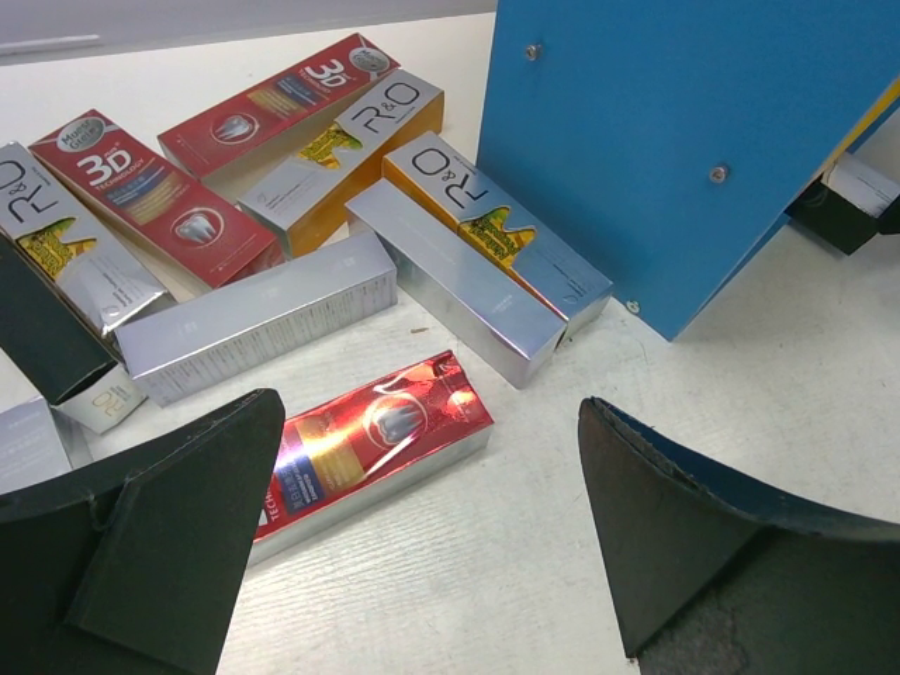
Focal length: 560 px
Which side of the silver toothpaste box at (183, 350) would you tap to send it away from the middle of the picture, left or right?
right
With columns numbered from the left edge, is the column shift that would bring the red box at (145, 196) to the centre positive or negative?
positive
